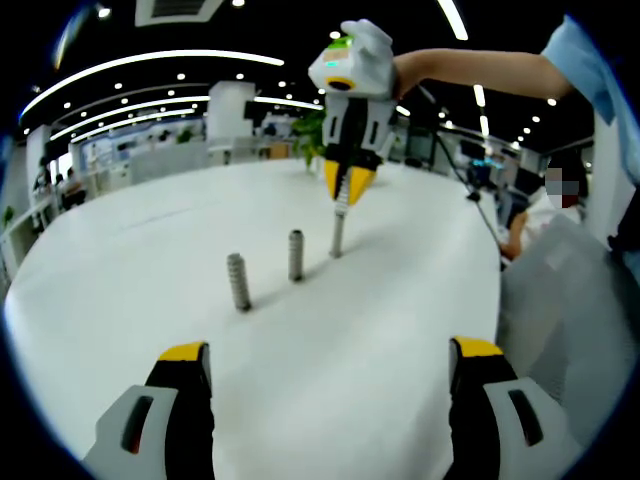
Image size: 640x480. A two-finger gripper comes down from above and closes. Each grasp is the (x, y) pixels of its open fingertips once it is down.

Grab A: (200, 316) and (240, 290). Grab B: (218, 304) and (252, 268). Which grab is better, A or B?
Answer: B

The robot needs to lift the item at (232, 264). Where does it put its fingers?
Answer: [[221, 304], [256, 270]]

